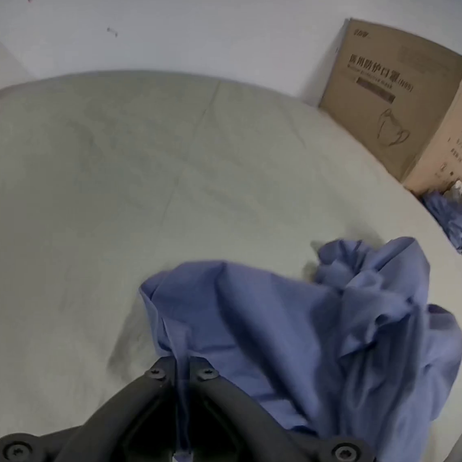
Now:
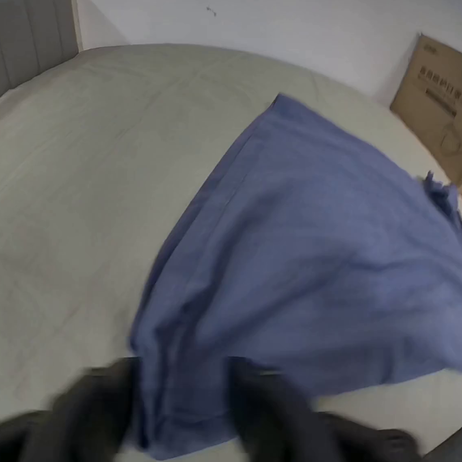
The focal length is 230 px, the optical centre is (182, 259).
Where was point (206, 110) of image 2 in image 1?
[27, 174]
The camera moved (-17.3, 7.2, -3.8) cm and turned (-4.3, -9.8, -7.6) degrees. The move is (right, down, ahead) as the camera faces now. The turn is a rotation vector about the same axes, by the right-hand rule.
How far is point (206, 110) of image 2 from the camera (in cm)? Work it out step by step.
In image 1: (27, 174)
Lens distortion: too large to triangulate
Depth by eye: about 29.3 cm
